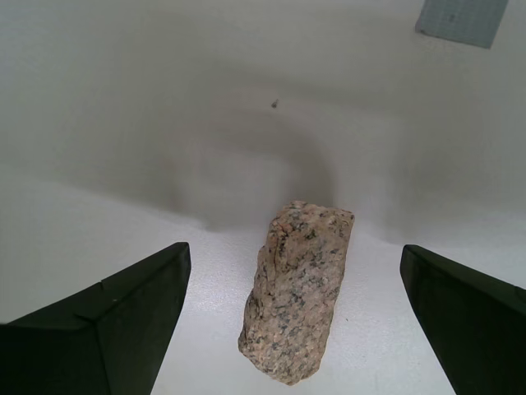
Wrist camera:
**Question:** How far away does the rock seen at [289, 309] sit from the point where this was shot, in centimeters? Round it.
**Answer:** 9

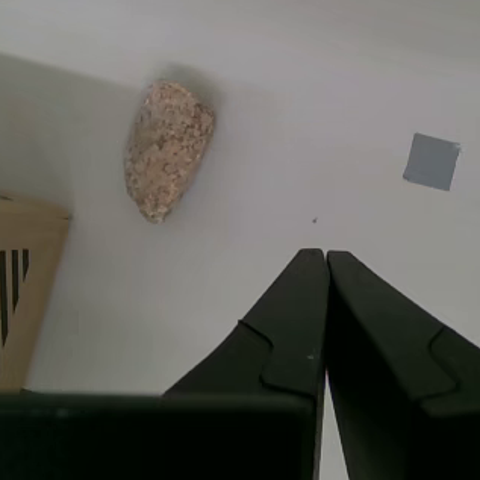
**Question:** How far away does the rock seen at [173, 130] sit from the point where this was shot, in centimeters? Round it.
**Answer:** 30

